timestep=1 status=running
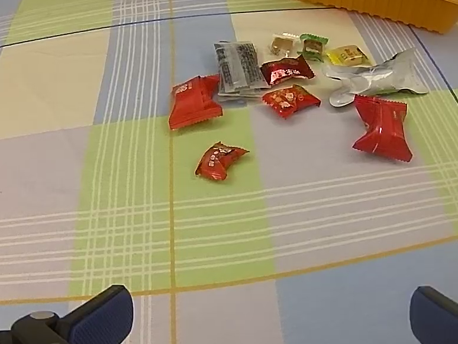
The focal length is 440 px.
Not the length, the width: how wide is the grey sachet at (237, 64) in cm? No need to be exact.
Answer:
4 centimetres
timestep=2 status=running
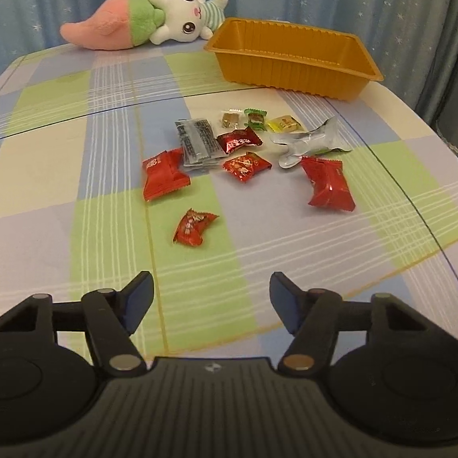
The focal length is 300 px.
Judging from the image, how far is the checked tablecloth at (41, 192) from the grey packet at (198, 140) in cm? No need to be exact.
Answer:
19 centimetres
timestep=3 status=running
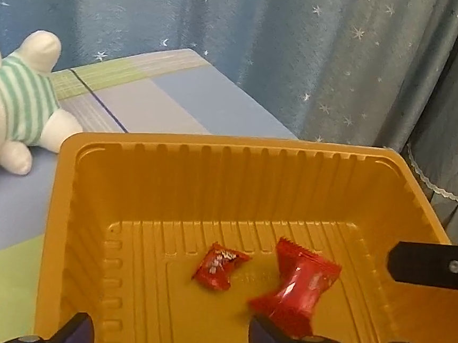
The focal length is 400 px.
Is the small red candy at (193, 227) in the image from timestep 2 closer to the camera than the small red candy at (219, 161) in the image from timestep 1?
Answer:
yes
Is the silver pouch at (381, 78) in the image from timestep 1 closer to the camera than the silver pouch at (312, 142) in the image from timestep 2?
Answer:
no
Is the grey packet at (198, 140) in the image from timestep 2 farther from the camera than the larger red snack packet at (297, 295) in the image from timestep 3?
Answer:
yes
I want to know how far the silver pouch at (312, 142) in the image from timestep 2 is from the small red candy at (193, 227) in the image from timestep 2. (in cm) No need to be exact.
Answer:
18 centimetres
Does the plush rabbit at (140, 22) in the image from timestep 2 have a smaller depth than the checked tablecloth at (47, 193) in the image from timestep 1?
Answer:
no
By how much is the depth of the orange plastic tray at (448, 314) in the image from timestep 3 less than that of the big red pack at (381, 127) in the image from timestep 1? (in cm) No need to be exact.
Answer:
14 centimetres
